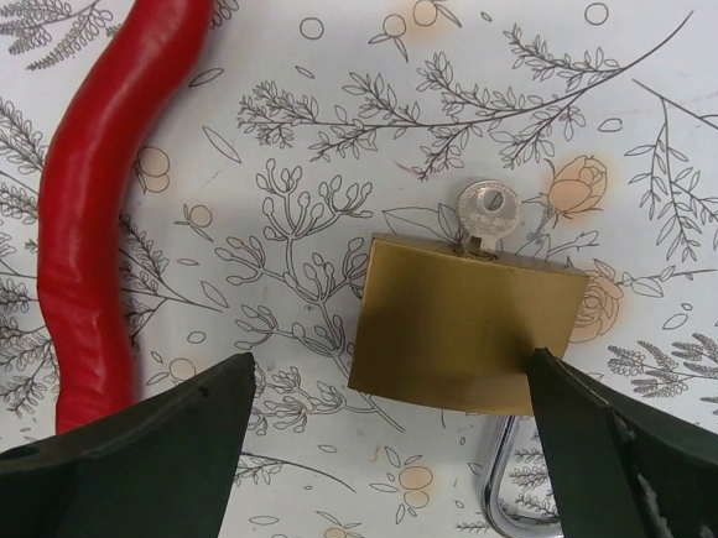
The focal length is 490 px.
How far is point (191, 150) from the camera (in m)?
0.143
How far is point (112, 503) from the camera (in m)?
0.075
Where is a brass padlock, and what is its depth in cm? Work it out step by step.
Pixel: (454, 315)
Endpoints: (455, 409), (492, 182)
Size in pixels = √((492 - 455)² + (409 - 182)²) = 230 px
True size ≈ 7.0 cm
Distance = focal length × true size / size in pixels = 490 × 7.0 / 230 = 14.9 cm
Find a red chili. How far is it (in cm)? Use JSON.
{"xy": [144, 64], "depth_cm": 12.1}
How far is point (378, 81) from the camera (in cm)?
13.8
